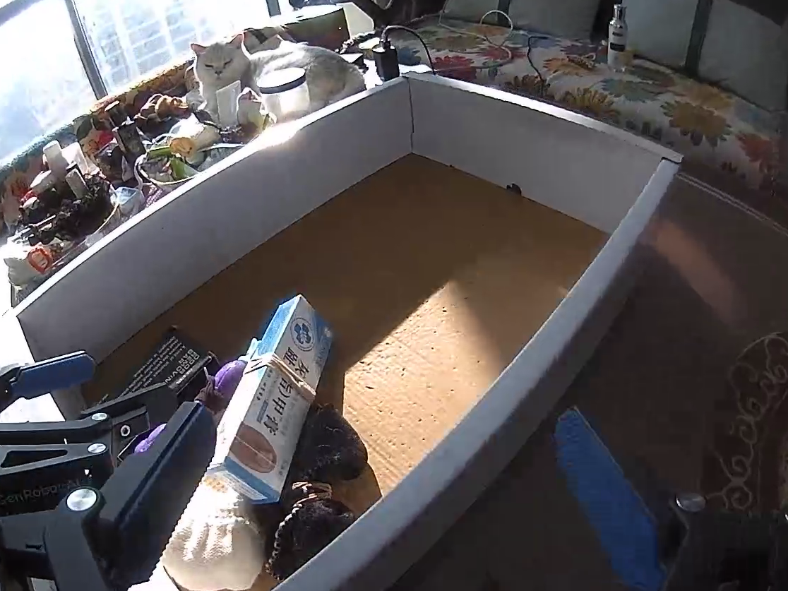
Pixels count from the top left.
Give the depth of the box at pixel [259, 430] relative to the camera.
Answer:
8.8 in
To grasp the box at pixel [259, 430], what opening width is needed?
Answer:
1.7 in
